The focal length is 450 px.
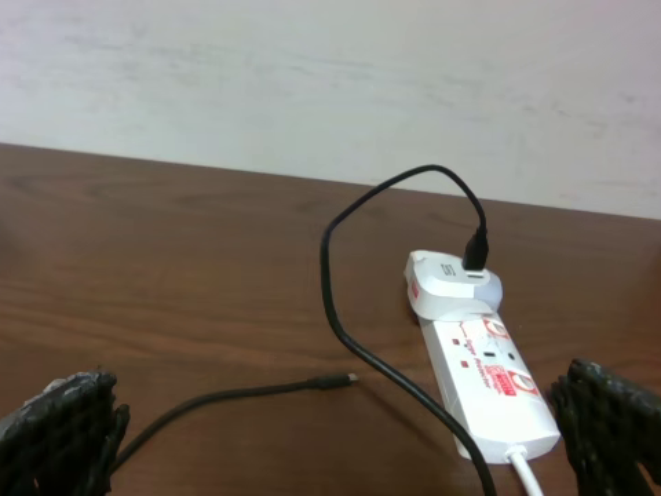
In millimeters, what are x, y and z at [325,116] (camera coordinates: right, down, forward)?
(-6, -166, 564)

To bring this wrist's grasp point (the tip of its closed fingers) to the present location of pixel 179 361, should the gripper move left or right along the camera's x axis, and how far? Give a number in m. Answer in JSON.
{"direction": "left", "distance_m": 0.105}

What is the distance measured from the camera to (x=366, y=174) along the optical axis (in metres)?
0.60

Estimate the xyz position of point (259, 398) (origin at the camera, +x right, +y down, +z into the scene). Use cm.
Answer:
(-4.7, 10.0, 29.6)

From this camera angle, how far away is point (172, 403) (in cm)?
28.4

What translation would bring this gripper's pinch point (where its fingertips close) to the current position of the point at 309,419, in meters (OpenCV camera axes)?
(-0.012, 0.076, 0.192)

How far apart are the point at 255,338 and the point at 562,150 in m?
0.48

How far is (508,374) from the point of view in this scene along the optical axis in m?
0.31

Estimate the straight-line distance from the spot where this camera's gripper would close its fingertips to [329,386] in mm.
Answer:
221

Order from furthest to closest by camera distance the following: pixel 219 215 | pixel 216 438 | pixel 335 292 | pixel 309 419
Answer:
pixel 219 215
pixel 335 292
pixel 309 419
pixel 216 438

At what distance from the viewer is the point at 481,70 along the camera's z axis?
53.9 centimetres

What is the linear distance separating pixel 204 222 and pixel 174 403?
0.766ft

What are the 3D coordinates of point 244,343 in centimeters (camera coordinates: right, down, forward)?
(-6.5, 7.2, 33.5)

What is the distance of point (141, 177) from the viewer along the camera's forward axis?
55.3 centimetres

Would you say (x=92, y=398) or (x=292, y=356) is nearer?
(x=92, y=398)

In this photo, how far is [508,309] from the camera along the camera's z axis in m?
0.42

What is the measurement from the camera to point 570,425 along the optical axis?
0.278 feet

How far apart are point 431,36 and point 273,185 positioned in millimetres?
260

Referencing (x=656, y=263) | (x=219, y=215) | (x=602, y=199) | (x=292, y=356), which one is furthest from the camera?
(x=602, y=199)

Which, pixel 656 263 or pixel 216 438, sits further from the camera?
pixel 656 263

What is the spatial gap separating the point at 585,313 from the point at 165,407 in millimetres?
379

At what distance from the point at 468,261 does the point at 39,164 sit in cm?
52.2

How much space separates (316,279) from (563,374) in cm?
21.9

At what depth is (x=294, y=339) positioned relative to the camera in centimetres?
34.6

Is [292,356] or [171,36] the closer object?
[292,356]

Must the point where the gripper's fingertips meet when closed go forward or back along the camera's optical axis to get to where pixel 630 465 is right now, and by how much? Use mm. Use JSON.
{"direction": "back", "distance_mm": 28}

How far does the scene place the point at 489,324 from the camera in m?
0.35
